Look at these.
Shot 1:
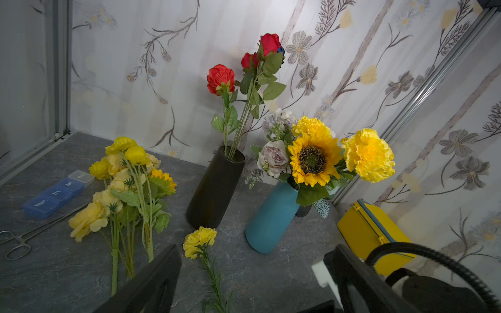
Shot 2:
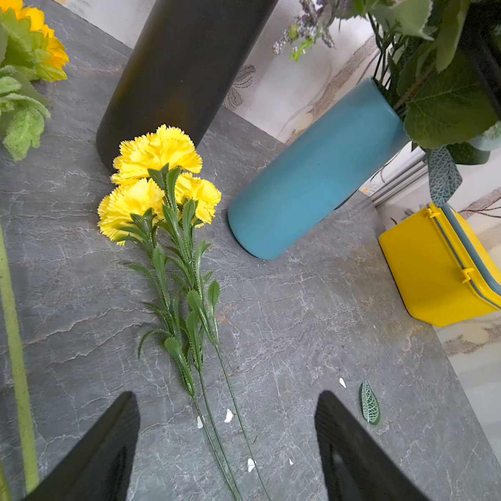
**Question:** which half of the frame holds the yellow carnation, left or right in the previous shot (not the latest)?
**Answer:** right

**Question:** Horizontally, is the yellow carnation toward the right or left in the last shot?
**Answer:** left

